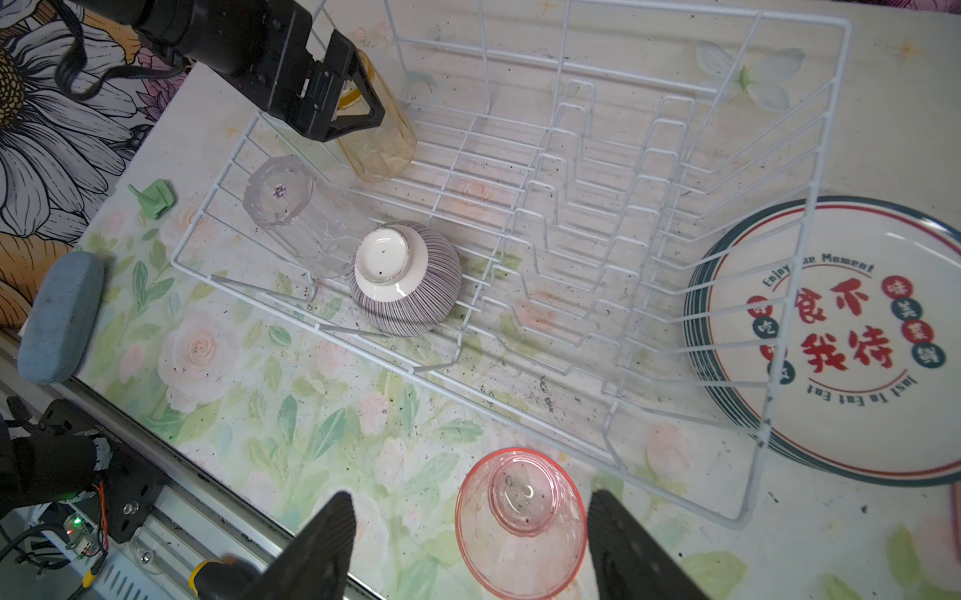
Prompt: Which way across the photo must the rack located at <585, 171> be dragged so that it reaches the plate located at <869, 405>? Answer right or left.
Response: Right.

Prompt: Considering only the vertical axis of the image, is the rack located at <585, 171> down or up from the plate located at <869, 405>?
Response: Up.

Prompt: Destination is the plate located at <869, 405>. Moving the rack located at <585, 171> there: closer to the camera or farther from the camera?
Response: Closer.

